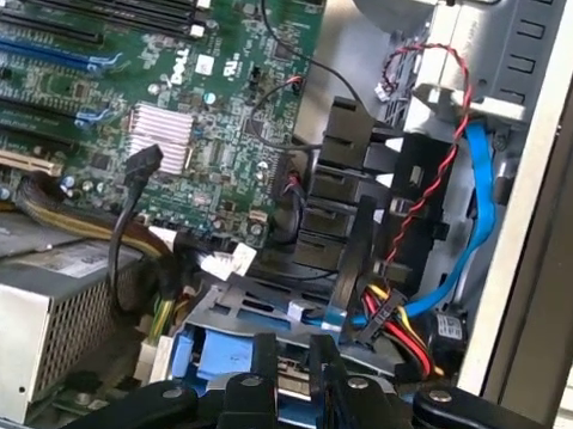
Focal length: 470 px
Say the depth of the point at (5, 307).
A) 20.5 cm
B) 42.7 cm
A
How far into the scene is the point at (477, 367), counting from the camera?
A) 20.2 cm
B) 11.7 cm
A
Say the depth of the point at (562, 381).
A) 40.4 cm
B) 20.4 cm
B
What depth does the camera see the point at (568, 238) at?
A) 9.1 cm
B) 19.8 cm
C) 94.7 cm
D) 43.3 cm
B
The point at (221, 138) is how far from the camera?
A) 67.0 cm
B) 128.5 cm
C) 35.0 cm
C
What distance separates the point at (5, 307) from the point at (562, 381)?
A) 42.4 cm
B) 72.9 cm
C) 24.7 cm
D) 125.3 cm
C
